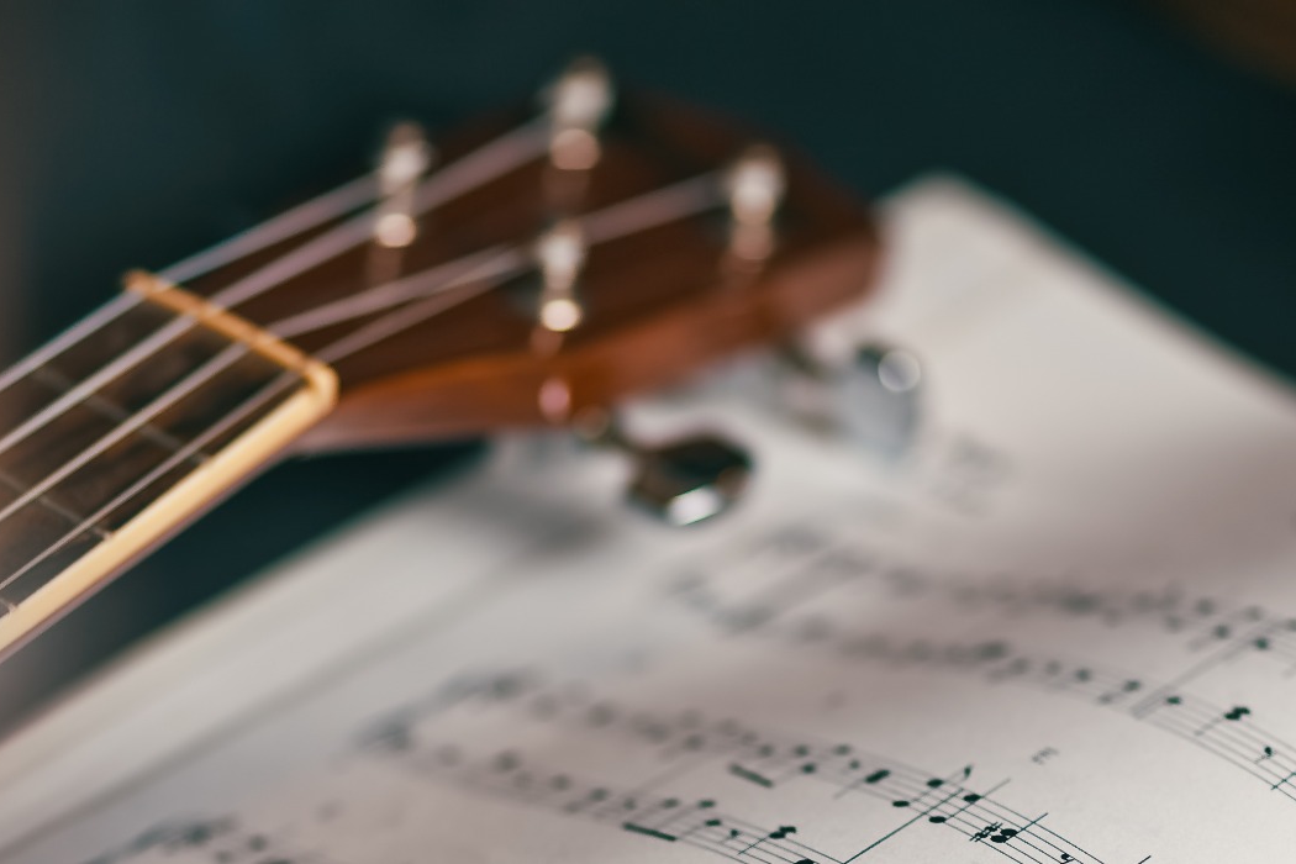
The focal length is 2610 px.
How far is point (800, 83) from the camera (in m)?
0.634
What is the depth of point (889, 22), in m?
0.651
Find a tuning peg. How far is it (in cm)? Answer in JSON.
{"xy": [677, 472], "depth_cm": 47.5}
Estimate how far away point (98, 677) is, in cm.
50.0
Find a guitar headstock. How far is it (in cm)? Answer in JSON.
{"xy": [543, 268], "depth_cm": 47.9}
